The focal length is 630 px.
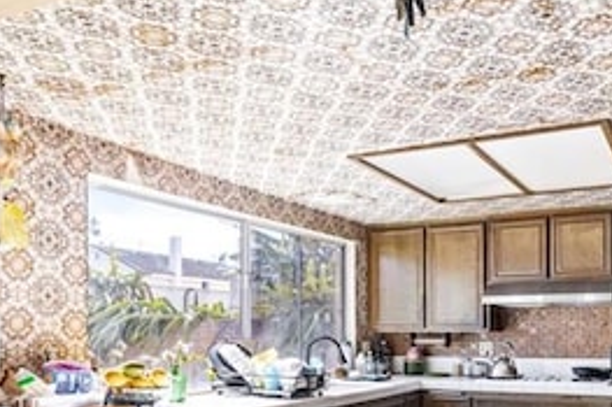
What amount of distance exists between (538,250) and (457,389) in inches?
47.2

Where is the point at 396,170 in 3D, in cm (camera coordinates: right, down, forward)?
(52, -16, 348)

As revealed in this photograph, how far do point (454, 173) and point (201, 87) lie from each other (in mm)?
1563

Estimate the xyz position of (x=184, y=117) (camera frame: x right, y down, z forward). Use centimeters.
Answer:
(-47, -33, 285)

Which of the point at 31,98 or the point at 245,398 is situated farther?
the point at 245,398

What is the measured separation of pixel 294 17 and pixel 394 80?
20.6 inches

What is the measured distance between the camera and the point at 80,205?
3.06 meters

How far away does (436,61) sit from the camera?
2147 millimetres

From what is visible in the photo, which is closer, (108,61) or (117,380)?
(108,61)

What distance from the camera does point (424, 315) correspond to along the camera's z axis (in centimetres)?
487

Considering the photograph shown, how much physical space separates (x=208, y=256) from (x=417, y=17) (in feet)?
7.93

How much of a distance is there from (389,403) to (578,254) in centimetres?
173

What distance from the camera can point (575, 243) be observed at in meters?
4.29

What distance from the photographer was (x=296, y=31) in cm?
201

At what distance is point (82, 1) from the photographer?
1952 millimetres

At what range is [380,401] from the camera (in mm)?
3790

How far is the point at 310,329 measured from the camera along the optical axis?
15.6 ft

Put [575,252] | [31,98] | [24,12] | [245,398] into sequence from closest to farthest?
[24,12]
[31,98]
[245,398]
[575,252]

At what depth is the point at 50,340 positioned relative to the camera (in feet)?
9.22

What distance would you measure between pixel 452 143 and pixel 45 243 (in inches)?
72.3

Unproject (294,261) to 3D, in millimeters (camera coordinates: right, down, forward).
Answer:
(-53, 445, 4621)

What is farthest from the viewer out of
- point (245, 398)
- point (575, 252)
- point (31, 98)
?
point (575, 252)
